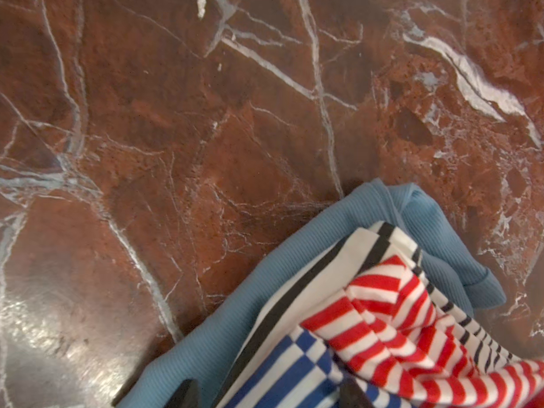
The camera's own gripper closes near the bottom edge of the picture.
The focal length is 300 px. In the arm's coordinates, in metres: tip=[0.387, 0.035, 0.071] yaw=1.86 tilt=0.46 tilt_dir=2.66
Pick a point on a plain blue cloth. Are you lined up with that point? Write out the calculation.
Plain blue cloth: pixel (199, 359)
Where the gripper would land: (267, 394)
Error right in the image: about -0.017 m
Error up in the image: about -0.009 m, after correcting for the viewing angle (in raw pixels, the point is above the landing spot)
Image right, in the arm's axes = (cos(yaw), sin(yaw)) = (cos(1.86), sin(1.86)) = (-0.285, 0.958)
Image up, in the arm's axes = (-sin(yaw), cos(yaw)) = (-0.958, -0.285)
Move = error right * image right + error up * image up = -0.017 * (-0.285, 0.958) + (-0.009) * (-0.958, -0.285) = (0.013, -0.014) m
Target = tip + move = (0.387, 0.035) + (0.013, -0.014) = (0.400, 0.021) m
Length of the move = sqrt(0.013^2 + (-0.014)^2) = 0.019 m
Lined up (within 0.02 m)? 0.019 < 0.02, so yes
